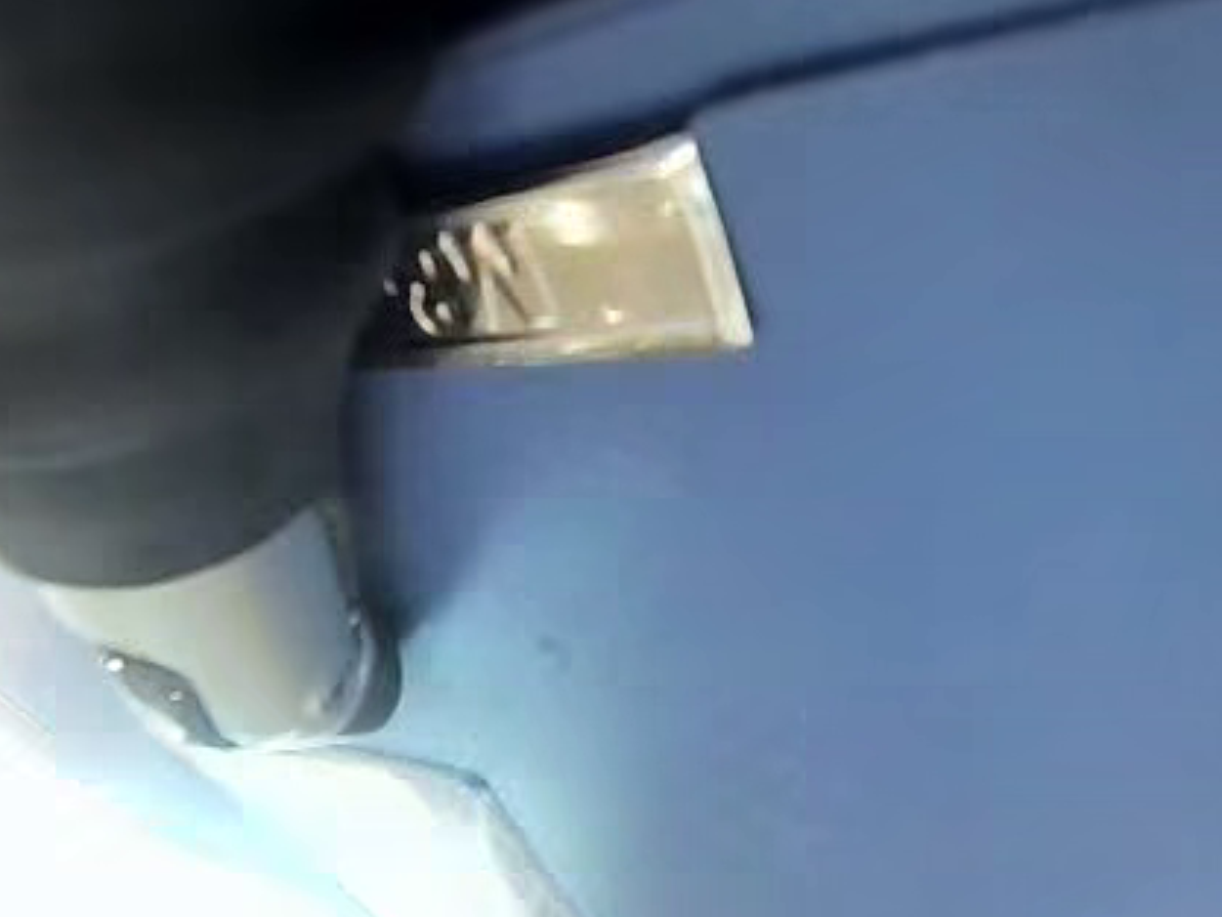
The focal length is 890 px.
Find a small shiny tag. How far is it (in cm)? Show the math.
Position in the image: (602, 262)
Edges: (545, 183), (558, 361)
Size in the image = sqrt((558 - 545)^2 + (361 - 183)^2) = 178 px
Actual size: about 1.3 cm
Depth = focal length * actual size / size in the image = 890 * 1.3 / 178 = 6.5 cm
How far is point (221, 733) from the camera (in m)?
0.094
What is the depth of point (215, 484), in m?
0.070
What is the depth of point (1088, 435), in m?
0.052
